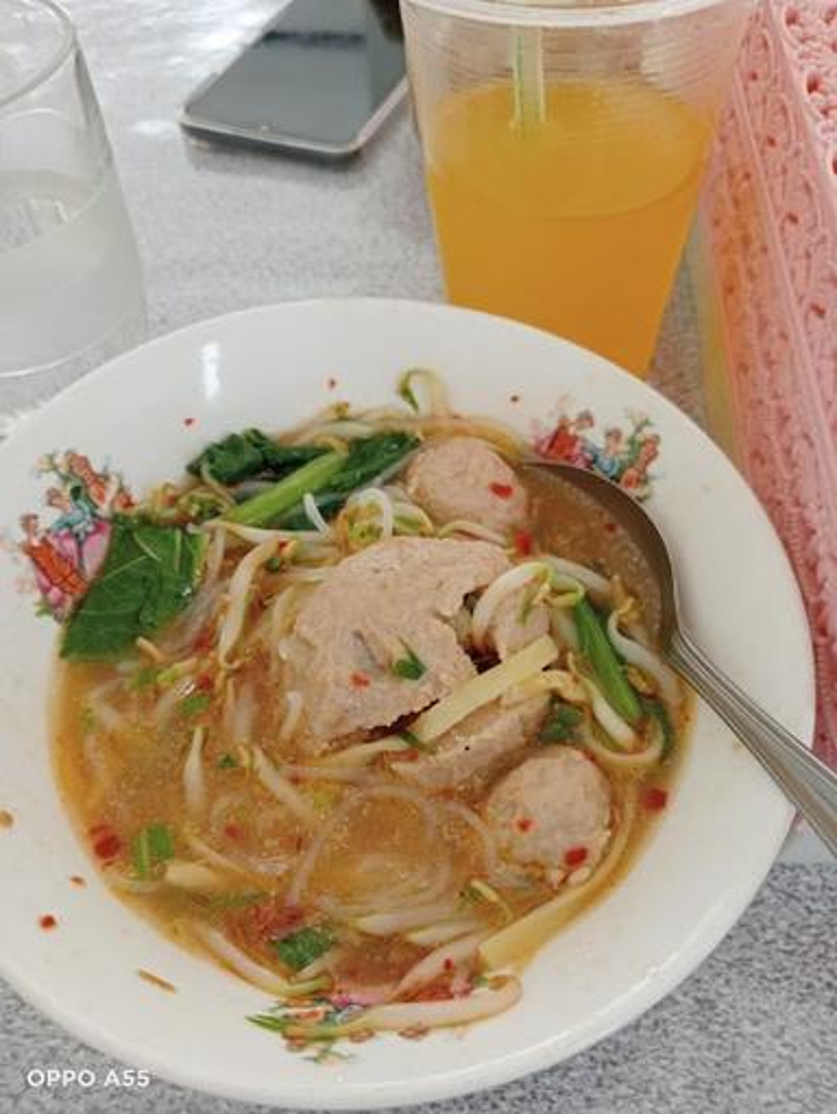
Give me the width of the orange drink near (x=567, y=208), please. In inches, please.
Answer: 3.2
is the noodle soup near (x=369, y=713) thinner than 10 inches across
Yes or no?
Answer: yes
Tell me the distance between the camera and the green leafy vegetable near (x=330, y=482). In inches, please.
Answer: 19.3
